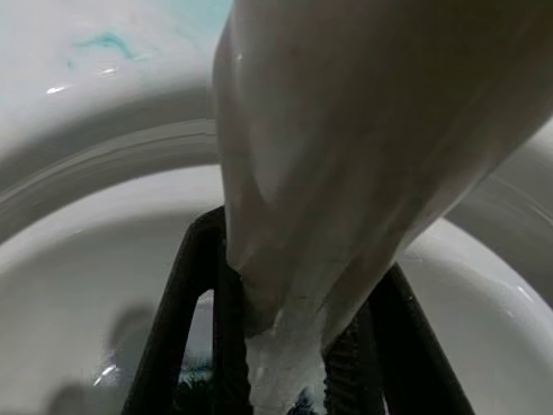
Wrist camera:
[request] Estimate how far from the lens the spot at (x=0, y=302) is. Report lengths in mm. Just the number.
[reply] 229
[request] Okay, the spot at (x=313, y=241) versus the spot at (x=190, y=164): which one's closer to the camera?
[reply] spot at (x=313, y=241)
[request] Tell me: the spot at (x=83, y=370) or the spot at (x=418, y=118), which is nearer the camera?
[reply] spot at (x=418, y=118)
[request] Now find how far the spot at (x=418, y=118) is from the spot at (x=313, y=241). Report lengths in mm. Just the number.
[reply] 24
